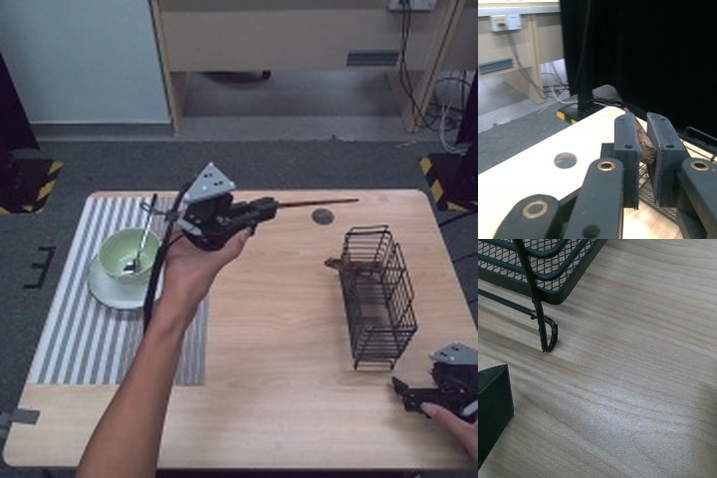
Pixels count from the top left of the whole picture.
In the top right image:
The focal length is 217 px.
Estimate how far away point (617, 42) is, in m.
1.48
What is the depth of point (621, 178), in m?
0.06
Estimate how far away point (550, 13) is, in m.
1.46
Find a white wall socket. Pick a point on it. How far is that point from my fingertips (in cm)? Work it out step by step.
Where the fingertips would meet: at (636, 133), depth ~ 11.4 cm
White wall socket: at (506, 21), depth ~ 125.2 cm
Forward = object depth - fingertip depth = 125.2 - 11.4 = 113.8 cm
Right of the fingertips ~ -66.1 cm
Down from the fingertips ~ -58.0 cm
Distance = sqrt(forward**2 + right**2 + down**2) = sqrt(113.8**2 + (-66.1)**2 + (-58.0)**2) = 143.8 cm
